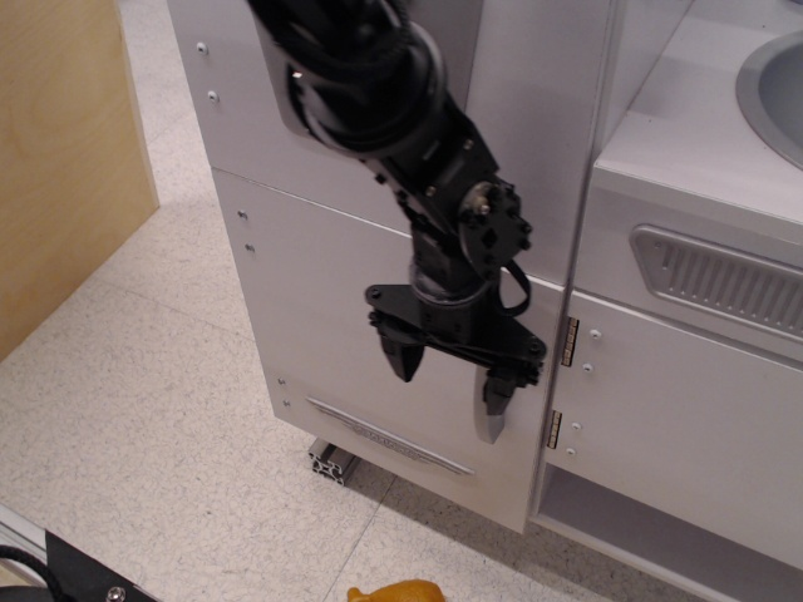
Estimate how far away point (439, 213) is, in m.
0.297
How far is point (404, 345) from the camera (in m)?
0.433
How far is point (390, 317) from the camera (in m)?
0.423
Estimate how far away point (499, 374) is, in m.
0.402
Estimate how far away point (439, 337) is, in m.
0.400
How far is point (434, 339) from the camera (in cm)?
40.2
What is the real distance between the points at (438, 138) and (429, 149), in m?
0.005
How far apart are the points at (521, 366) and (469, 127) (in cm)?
16.8
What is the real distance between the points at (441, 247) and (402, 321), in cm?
10.0
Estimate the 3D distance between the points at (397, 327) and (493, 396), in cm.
6.5
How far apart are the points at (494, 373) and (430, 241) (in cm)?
9.8
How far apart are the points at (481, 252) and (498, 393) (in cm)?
11.1
